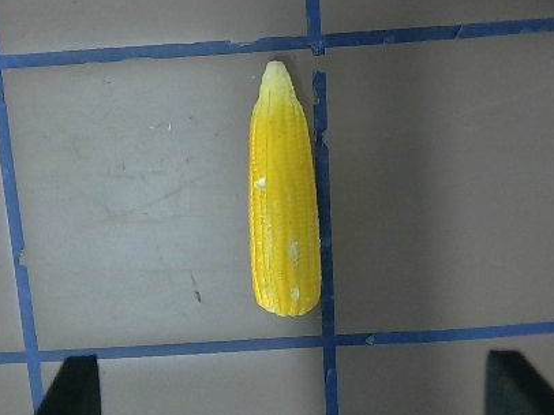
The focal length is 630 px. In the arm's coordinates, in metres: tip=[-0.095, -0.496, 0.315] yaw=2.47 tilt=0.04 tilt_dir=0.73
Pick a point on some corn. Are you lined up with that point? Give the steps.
Corn: pixel (284, 209)
Going straight down, the gripper lands at: (261, 165)
Error right in the image ≈ 0.015 m
Error up in the image ≈ -0.030 m
Image right, in the arm's axes = (cos(yaw), sin(yaw)) = (cos(2.47), sin(2.47)) = (-0.783, 0.622)
Image up, in the arm's axes = (-sin(yaw), cos(yaw)) = (-0.622, -0.783)
Move = error right * image right + error up * image up = 0.015 * (-0.783, 0.622) + (-0.030) * (-0.622, -0.783) = (0.007, 0.033) m
New position = tip + move = (-0.095, -0.496) + (0.007, 0.033) = (-0.088, -0.463) m
Length of the move = sqrt(0.007^2 + 0.033^2) = 0.034 m
Lined up (within 0.02 m)? 0.034 >= 0.02, so no
